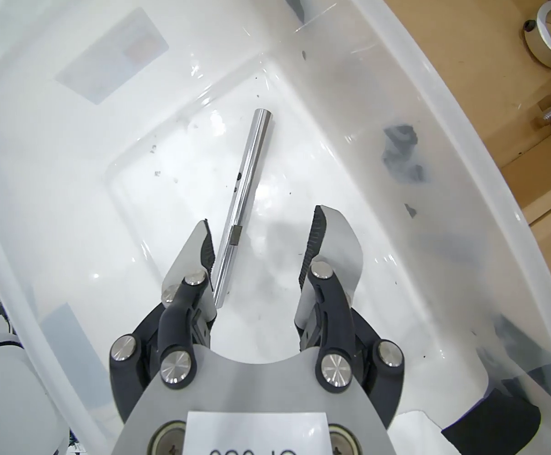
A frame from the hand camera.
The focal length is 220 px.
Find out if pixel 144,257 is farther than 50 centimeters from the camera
no

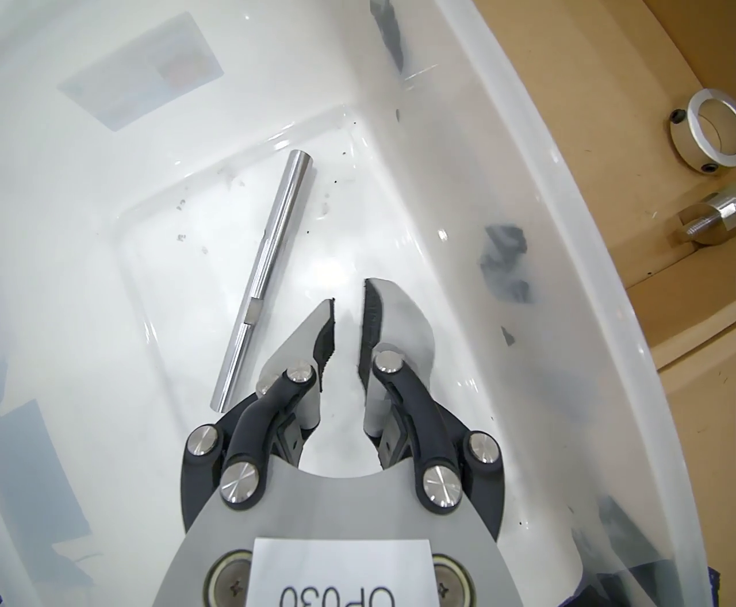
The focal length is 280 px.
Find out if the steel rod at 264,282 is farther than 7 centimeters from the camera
yes

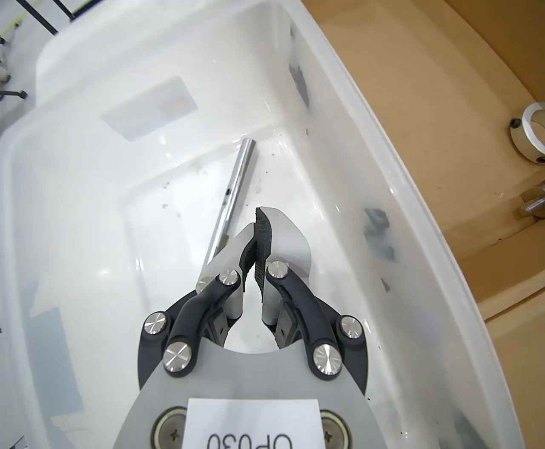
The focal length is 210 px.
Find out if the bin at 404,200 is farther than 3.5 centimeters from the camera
yes

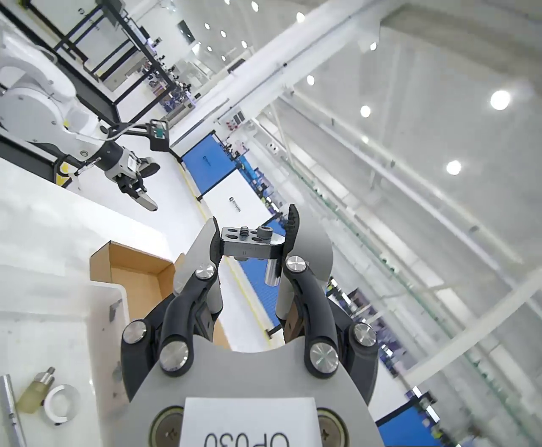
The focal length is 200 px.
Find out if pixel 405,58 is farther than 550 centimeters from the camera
no

